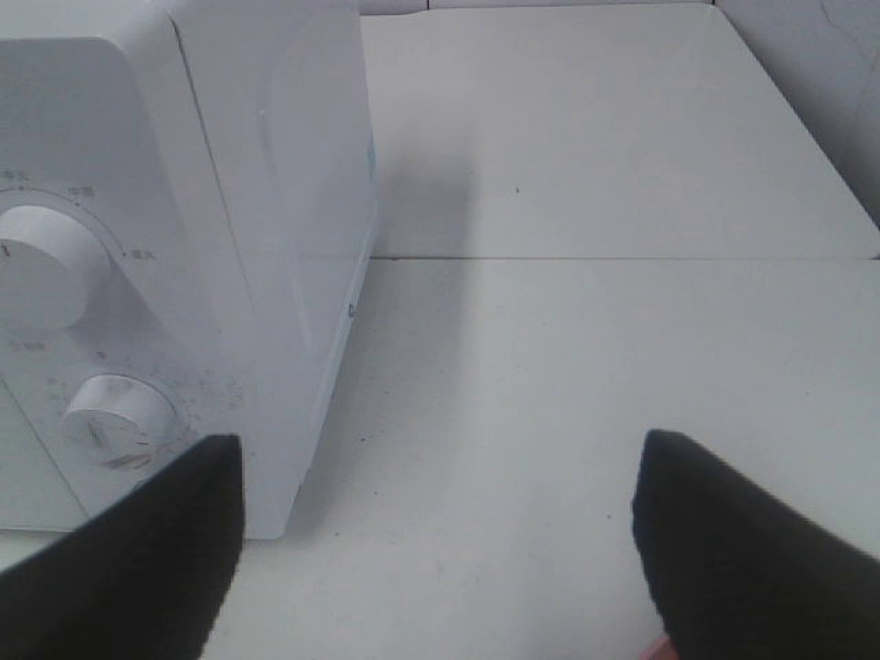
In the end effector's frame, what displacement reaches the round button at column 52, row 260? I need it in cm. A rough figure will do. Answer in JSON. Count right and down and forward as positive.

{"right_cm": -11, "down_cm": -1, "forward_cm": 10}

